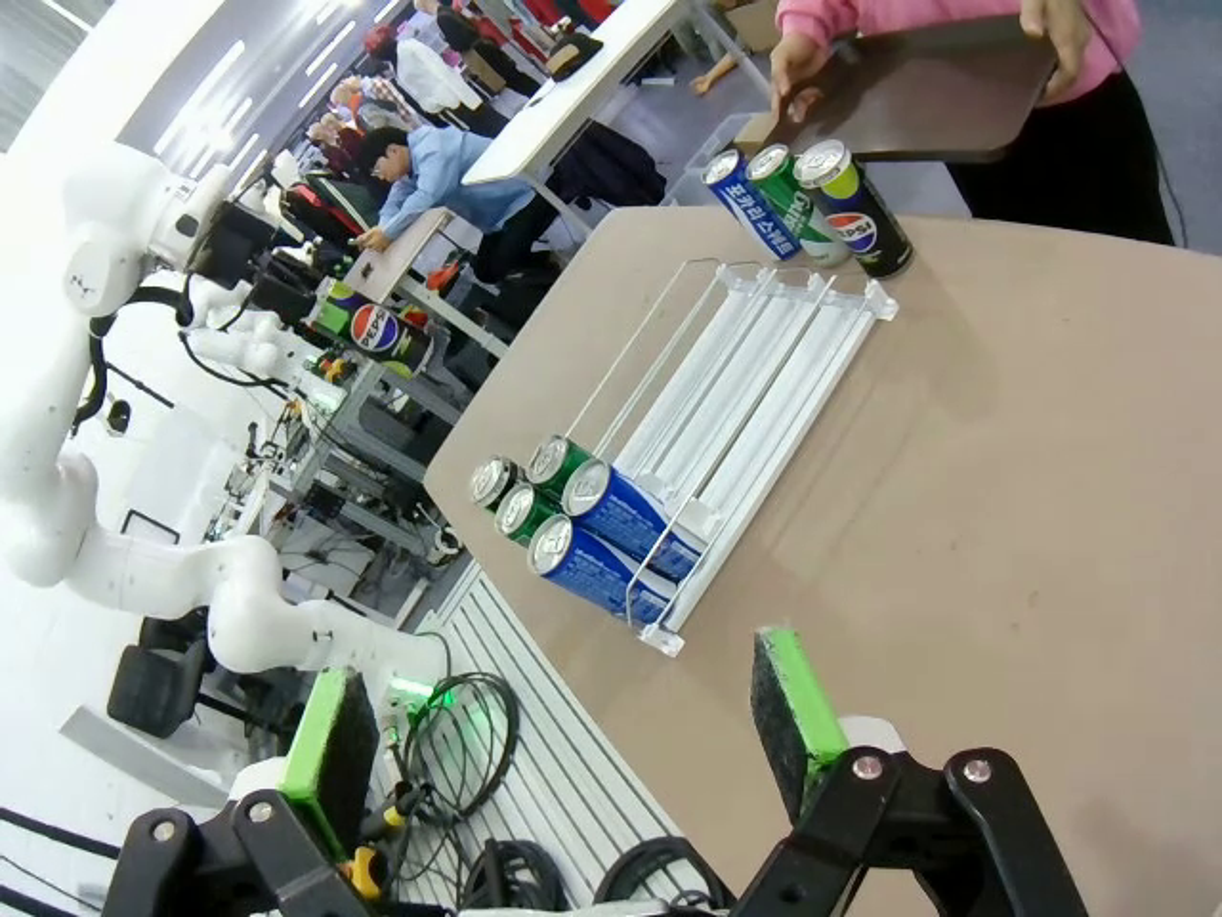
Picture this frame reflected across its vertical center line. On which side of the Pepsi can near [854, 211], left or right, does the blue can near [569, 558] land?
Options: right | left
right
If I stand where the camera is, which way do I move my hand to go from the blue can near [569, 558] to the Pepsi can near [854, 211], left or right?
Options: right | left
right
